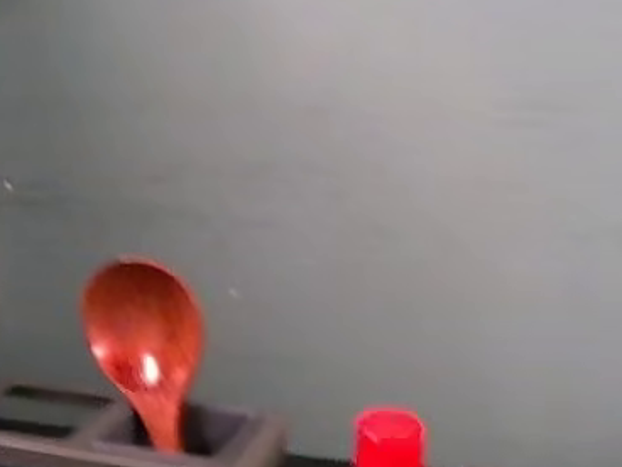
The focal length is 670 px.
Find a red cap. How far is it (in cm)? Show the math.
Pixel: (389, 459)
Endpoints: (355, 448), (423, 448)
Size in pixels = 423 − 355 = 68 px
Physical size ≈ 2.8 cm
Distance from the camera = focal length × physical size ÷ size in pixels = 670 × 2.8 ÷ 68 = 27.6 cm
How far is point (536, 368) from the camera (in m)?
0.81
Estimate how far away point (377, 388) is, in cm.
87.2
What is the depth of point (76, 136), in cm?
87.5
